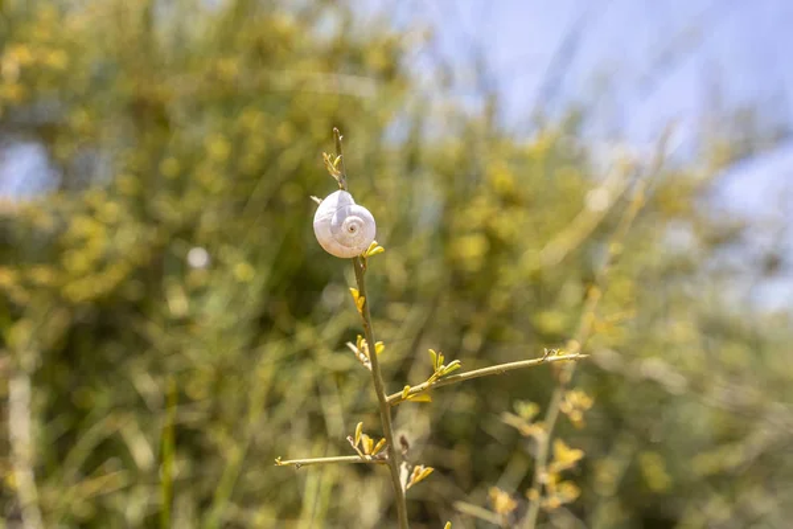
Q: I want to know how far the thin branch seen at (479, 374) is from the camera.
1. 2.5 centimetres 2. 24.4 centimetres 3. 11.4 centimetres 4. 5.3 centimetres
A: 2
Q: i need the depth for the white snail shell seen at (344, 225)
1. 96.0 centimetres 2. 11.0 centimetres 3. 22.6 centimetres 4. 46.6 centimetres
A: 3
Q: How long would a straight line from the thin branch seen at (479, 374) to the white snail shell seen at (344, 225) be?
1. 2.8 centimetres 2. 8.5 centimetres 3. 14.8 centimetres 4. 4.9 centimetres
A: 4
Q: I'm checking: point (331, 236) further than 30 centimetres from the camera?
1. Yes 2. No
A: 2
